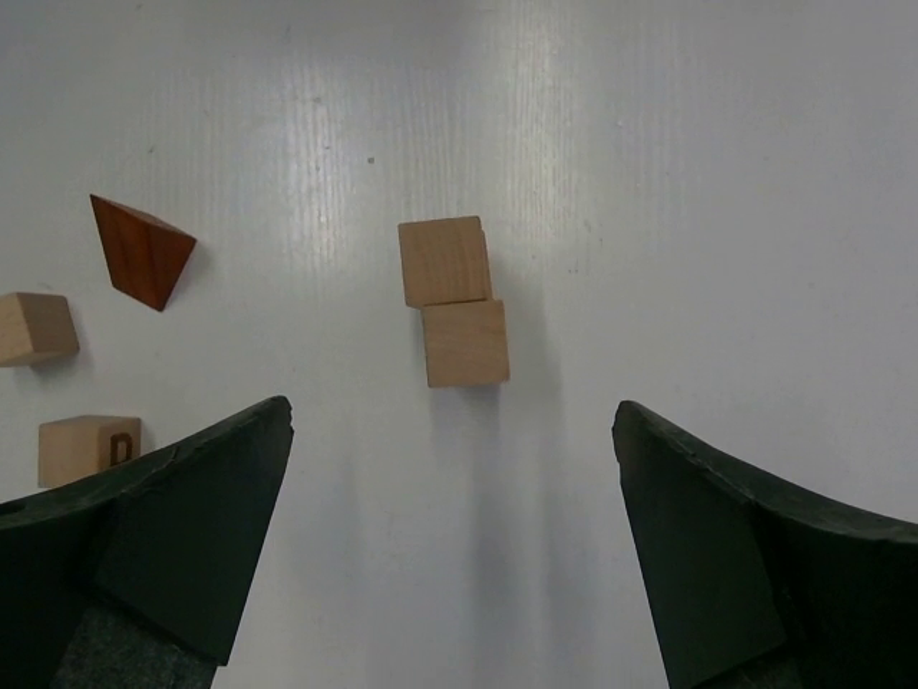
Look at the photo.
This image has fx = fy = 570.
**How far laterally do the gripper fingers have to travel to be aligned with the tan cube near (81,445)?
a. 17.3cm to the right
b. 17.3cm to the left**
b

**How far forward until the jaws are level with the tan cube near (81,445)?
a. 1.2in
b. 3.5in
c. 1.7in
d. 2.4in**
c

